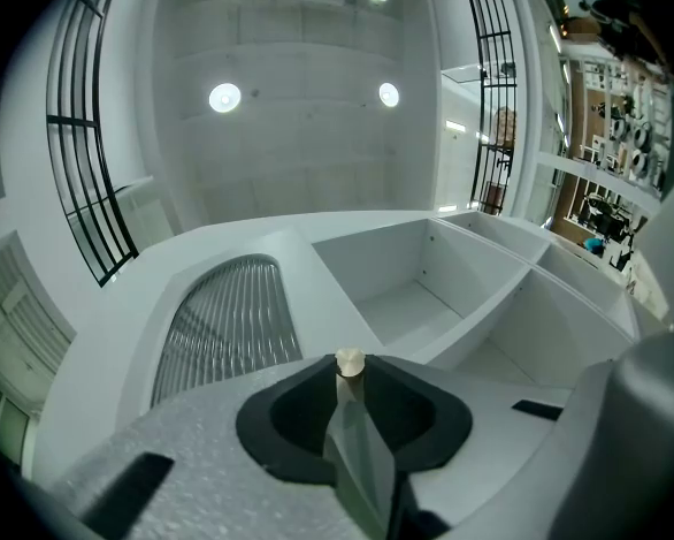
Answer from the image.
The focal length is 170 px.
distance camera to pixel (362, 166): 143.6 in
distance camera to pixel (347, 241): 16.5 in
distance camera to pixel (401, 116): 122.5 in
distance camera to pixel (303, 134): 119.9 in
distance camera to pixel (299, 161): 131.4 in
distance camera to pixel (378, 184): 156.8 in
